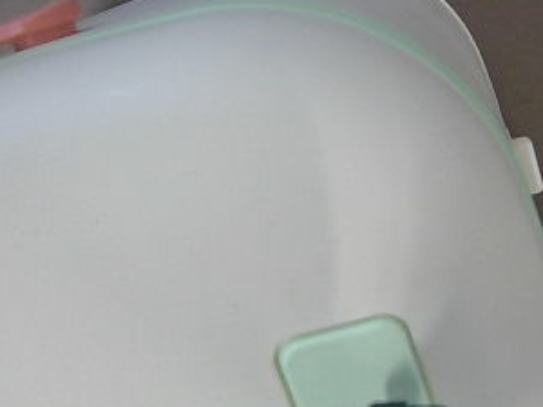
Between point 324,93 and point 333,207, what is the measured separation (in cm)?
2.0

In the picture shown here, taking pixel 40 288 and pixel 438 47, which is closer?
pixel 40 288

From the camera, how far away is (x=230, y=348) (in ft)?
0.53

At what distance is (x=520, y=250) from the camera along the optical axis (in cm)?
15.8

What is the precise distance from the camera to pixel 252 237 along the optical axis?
152 mm

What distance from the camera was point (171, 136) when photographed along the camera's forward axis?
0.499ft

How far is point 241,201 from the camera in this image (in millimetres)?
151

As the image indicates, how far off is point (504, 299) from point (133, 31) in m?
0.09

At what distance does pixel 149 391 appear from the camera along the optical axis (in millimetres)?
167

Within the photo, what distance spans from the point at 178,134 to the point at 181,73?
0.01 meters

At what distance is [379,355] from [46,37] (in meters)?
0.10

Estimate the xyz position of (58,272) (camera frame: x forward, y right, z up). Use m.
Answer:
(0.162, -0.039, -0.013)

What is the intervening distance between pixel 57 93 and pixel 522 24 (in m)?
0.20

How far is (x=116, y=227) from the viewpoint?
15.7 centimetres

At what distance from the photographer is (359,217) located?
14.9cm

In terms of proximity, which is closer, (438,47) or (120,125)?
(120,125)

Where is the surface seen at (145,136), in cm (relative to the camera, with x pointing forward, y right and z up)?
(15.3, -2.3, 1.2)

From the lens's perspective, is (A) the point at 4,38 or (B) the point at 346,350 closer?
(B) the point at 346,350

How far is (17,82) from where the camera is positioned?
0.17 metres

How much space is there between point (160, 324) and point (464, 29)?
0.18 m

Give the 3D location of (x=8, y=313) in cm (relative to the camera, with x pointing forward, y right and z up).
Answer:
(16.7, -5.0, -2.1)
